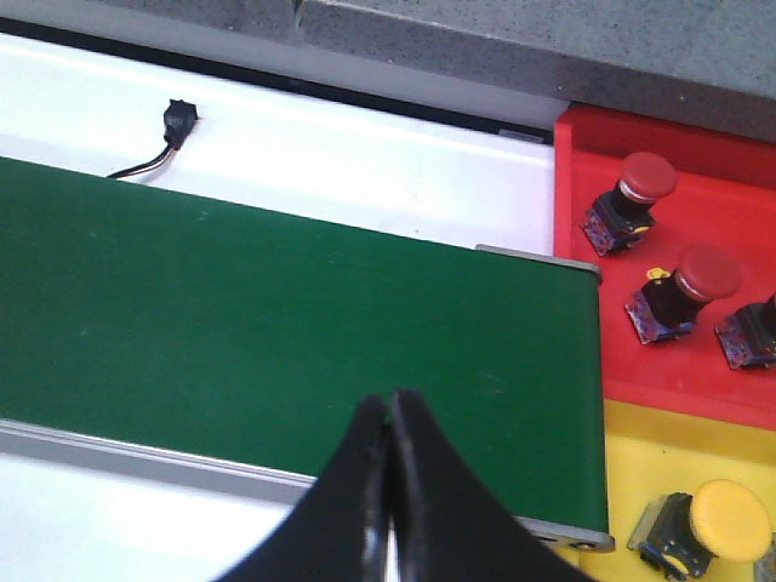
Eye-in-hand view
**how far is the yellow button @ x=729, y=518 in front of gripper along the direction its pointing**
12.8 cm

**Determine if the red button @ x=648, y=172 is positioned left of the end effector. (Y/N)**
N

**How far should the end effector advance along its axis to be level with the red button @ x=648, y=172?**
29.6 cm

**In the gripper frame, what is the left/right and up/down move toward the yellow tray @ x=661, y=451?**
right by 16.8 cm / down by 16.2 cm

**In the gripper's own coordinates, how far up or down is the yellow button @ x=729, y=518 from its approach axis?**
down by 13.4 cm

**To get my fingers lined up with the yellow button @ x=729, y=518, which way and how far do I move sideways?**
right by 15.8 cm

